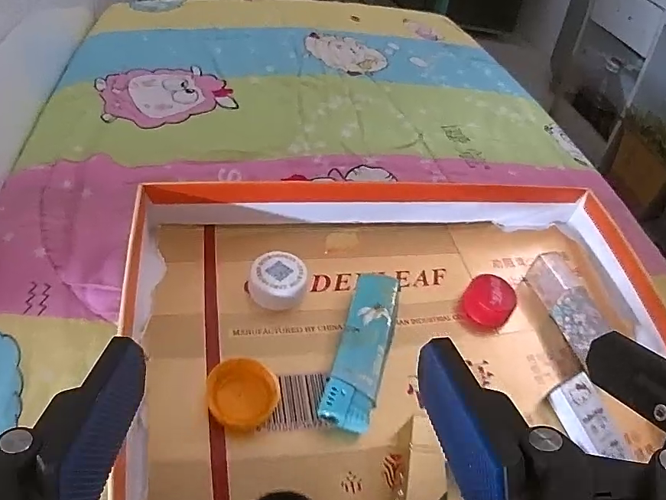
Question: If the picture were gradually cropped from its right side, which of the teal lighter or the orange cap at [242, 393] would survive longer?
Answer: the orange cap

Question: If this image were a map with north pointing down, which of the orange cap at [242, 393] or the red cap at [489, 301] would lie further north?
Answer: the orange cap

Question: Exchanging the red cap at [489, 301] with the white cap at [277, 279], does the red cap at [489, 301] travel toward the image's left or right side?
Answer: left

Question: One statement says the red cap at [489, 301] is right of the image centre; another says it is left. Which should be rejected, the second or the first?
Answer: the second

Question: From the camera's view, does putting your hand on the left side of the teal lighter and pushing move the teal lighter toward the orange cap at [242, 393]?
Answer: no

